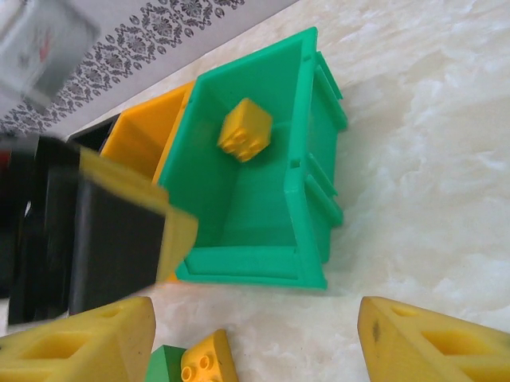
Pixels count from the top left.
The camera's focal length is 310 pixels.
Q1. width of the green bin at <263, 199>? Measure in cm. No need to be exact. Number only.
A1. 13

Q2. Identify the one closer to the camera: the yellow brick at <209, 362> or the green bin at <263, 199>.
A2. yellow brick

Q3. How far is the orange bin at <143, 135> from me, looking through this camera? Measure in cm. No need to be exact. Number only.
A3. 36

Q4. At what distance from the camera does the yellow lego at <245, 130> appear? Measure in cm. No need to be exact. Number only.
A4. 27

